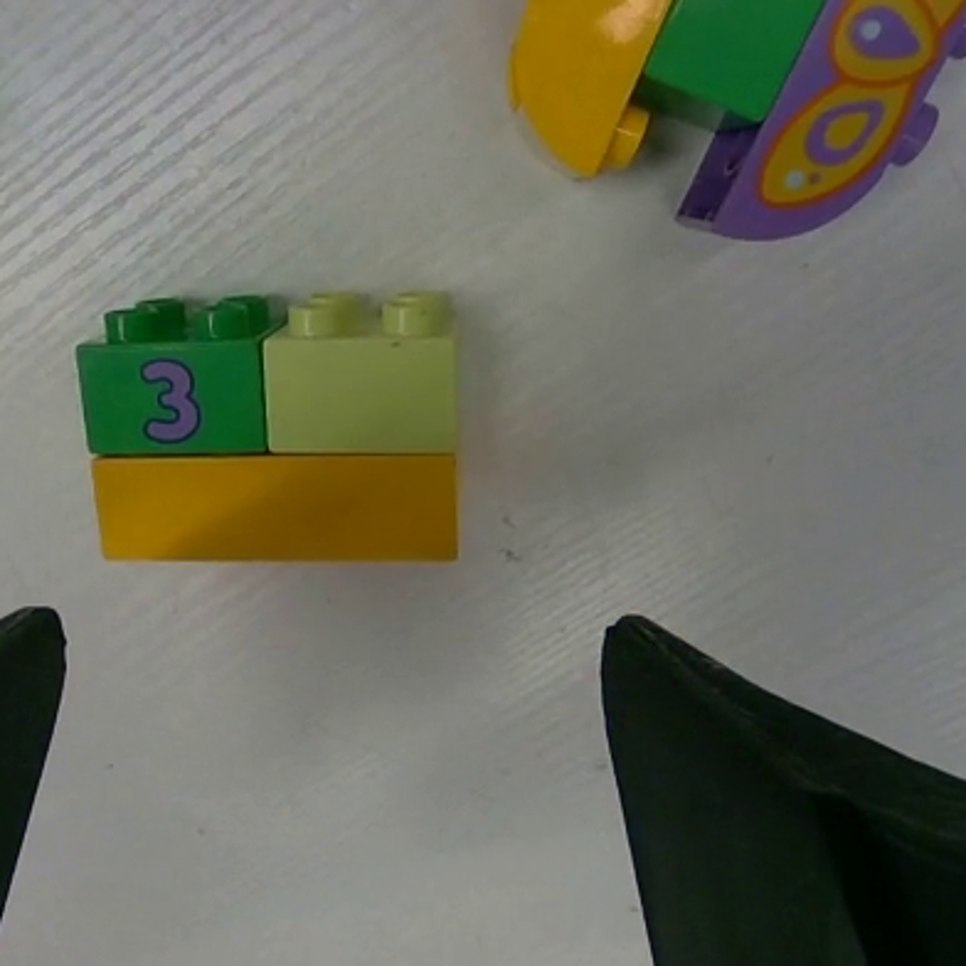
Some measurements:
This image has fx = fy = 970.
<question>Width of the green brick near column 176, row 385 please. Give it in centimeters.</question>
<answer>About 3.1 centimetres across.</answer>
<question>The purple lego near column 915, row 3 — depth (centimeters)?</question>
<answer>That's 13.0 centimetres.</answer>
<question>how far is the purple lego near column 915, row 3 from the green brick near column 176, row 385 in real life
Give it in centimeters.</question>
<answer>That's roughly 12.1 centimetres.</answer>
